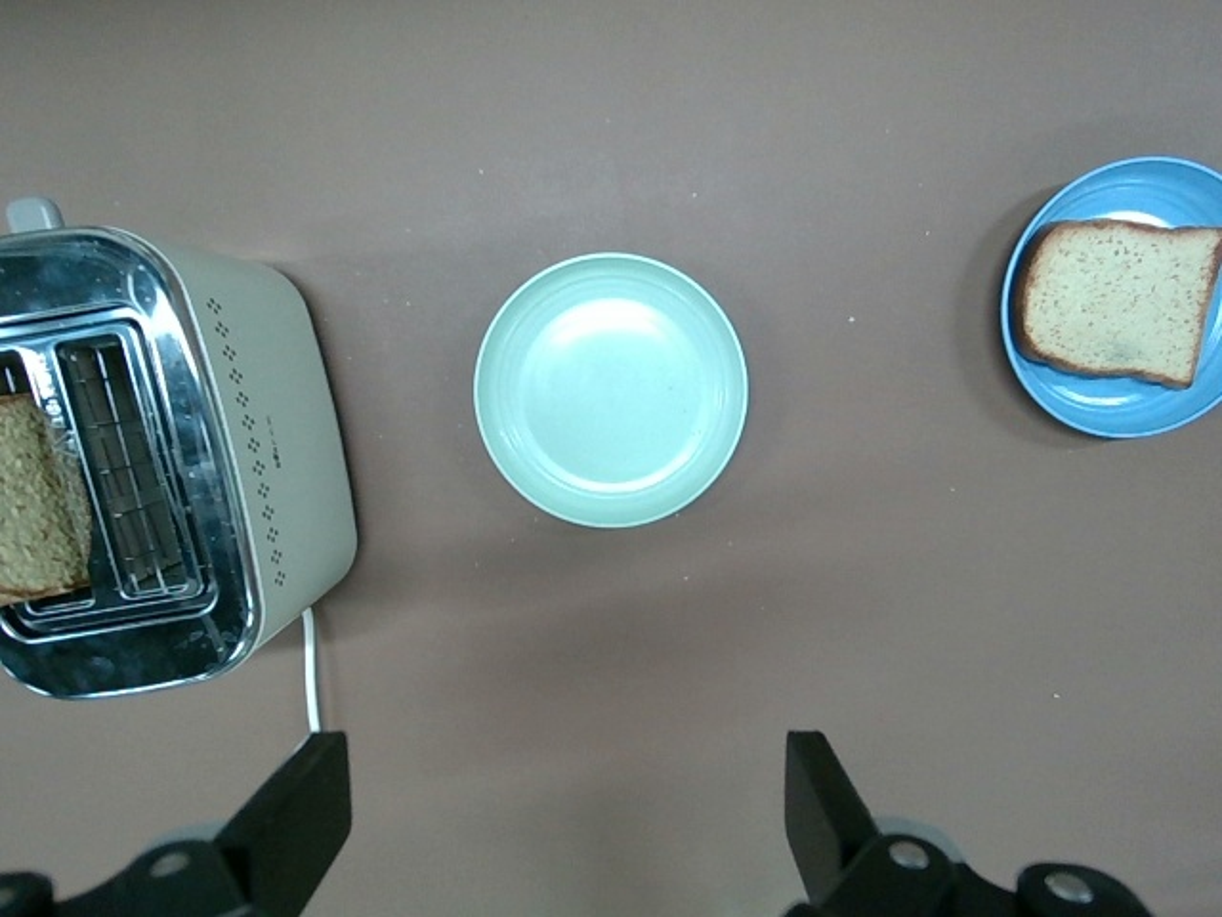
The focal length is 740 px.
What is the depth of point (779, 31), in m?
0.524
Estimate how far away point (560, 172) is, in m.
0.539
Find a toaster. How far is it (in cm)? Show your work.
Pixel: (167, 358)
Edges: (178, 247), (178, 684)
Span in pixels = 684 - 247 = 437 px
True span ≈ 24.0 cm
Depth = focal length × true span / span in pixels = 740 × 24.0 / 437 = 40.6 cm
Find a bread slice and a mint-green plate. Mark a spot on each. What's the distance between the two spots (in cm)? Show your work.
Bread slice: at (1114, 291), depth ≈ 53.1 cm
Mint-green plate: at (608, 367), depth ≈ 55.5 cm
Difference in the image plane ≈ 37.0 cm
Depth difference = 55.5 - 53.1 = 2.4 cm
Total distance = √(difference in the image plane² + depth difference²) = √(37.0² + 2.4²) = 37.1 cm
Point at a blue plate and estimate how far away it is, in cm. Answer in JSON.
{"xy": [1156, 190], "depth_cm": 53.7}
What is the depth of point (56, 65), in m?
0.525
